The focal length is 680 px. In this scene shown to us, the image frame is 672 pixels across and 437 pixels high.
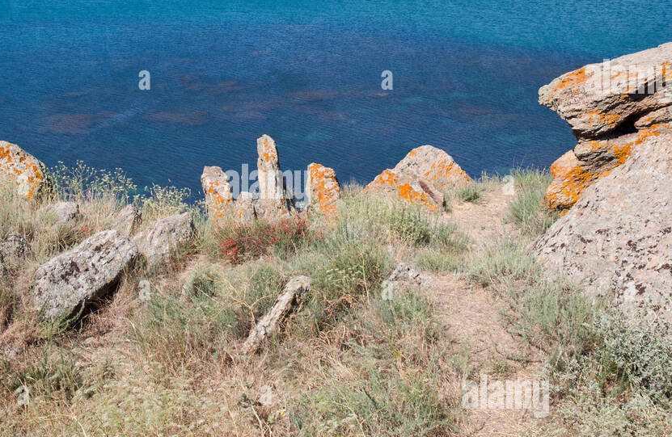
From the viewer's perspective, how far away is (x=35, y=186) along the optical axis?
950 cm

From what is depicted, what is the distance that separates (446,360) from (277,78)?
31.2m

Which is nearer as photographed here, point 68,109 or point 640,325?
point 640,325

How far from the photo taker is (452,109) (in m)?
31.7

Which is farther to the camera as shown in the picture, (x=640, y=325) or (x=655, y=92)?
(x=655, y=92)

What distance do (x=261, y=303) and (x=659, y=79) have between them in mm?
5362

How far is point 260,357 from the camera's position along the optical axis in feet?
17.3

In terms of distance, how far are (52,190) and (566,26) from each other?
37.8 metres

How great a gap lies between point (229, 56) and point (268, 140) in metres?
27.9

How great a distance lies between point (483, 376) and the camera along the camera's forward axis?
4.82 m

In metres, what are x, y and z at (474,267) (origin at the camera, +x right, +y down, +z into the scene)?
(1.20, 0.43, 6.11)

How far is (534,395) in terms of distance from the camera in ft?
14.9

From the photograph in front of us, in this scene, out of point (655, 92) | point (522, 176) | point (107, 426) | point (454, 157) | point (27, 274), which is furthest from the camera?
point (454, 157)

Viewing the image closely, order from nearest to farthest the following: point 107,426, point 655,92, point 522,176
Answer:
1. point 107,426
2. point 655,92
3. point 522,176

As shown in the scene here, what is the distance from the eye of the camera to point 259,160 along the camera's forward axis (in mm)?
10798

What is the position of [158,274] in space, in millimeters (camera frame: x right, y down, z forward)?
(-1927, 605, 7191)

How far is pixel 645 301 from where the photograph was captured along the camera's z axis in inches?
195

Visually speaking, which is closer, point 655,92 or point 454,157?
point 655,92

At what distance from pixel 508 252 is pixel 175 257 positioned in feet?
11.9

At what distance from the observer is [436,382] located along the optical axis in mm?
4579

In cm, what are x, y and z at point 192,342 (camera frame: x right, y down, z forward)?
(-118, 102, 548)

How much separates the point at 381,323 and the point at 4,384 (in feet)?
10.0

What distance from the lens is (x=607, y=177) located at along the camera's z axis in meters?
6.18
